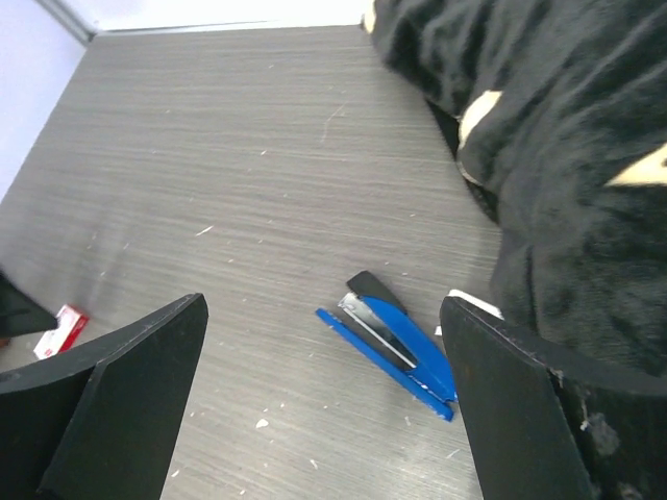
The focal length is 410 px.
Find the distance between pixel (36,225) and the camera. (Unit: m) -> ~0.623 meters
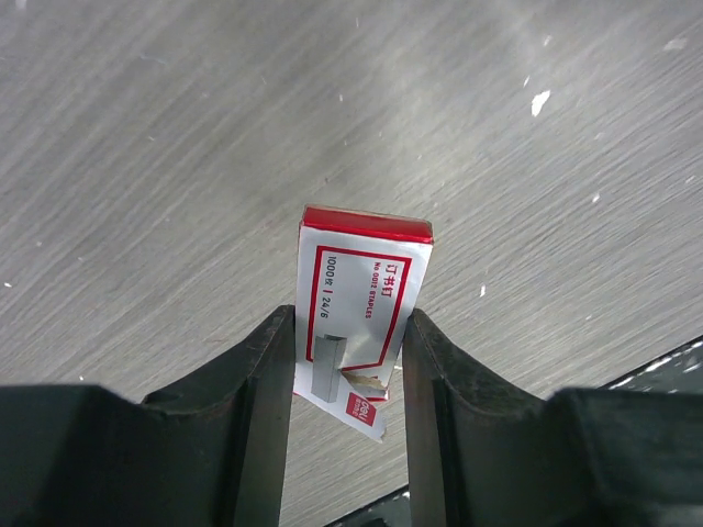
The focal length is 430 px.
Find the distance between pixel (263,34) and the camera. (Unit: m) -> ~0.194 meters
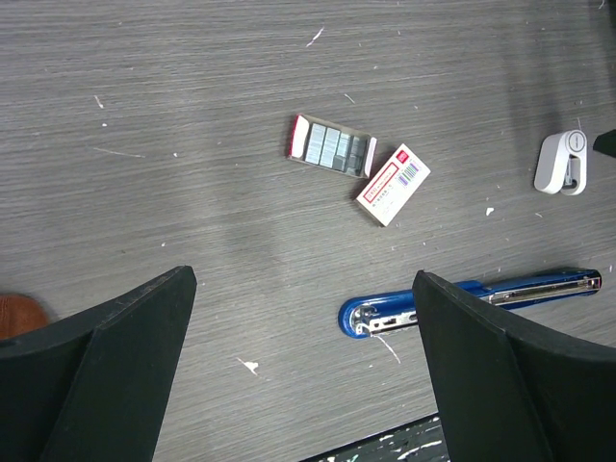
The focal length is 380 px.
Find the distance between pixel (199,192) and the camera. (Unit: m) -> ~0.309 meters
